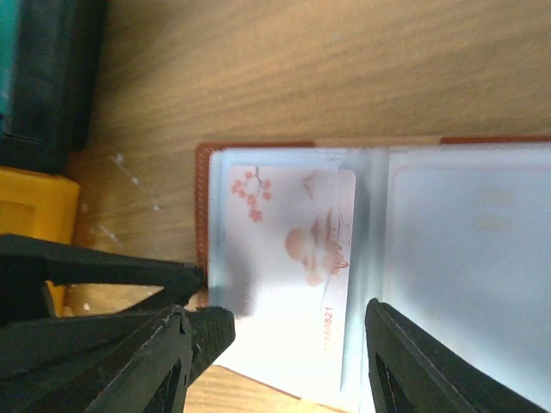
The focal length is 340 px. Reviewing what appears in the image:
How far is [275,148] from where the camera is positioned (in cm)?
13.1

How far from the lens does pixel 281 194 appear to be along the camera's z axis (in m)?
0.13

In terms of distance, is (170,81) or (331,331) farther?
(170,81)

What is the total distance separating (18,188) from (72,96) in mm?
52

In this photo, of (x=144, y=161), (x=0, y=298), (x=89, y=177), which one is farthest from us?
(x=89, y=177)

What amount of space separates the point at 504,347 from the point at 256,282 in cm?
8.4

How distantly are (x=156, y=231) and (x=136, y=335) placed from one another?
0.11 m

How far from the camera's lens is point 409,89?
0.11 metres

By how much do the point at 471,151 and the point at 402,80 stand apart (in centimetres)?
3.6

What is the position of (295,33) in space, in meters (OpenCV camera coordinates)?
(0.007, -0.069, 0.133)

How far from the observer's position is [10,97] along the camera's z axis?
15.6 cm

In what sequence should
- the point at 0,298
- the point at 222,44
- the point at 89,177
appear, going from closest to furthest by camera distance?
the point at 0,298 → the point at 222,44 → the point at 89,177

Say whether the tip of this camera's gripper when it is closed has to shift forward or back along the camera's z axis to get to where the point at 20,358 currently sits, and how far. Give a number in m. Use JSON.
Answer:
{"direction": "back", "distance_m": 0.018}

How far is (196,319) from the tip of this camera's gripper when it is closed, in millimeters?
34

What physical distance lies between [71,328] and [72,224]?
0.460ft

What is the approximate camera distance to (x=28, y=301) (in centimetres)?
12.2

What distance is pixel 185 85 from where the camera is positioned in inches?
6.39

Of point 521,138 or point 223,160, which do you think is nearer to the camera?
point 521,138

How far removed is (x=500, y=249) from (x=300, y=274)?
0.06m

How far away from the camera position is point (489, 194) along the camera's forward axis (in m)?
0.09

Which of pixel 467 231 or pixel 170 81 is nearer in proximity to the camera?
pixel 467 231

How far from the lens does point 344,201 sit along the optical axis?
0.12 meters

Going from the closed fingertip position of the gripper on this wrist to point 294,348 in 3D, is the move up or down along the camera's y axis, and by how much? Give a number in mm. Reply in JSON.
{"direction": "down", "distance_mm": 21}

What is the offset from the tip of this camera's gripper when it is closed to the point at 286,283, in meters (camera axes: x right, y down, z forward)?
(0.003, -0.004, 0.033)

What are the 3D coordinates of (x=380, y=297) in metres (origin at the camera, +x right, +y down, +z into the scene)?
(0.034, 0.029, 0.111)

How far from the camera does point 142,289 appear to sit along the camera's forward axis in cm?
18.6

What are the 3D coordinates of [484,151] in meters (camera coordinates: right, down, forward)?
(0.058, -0.016, 0.093)
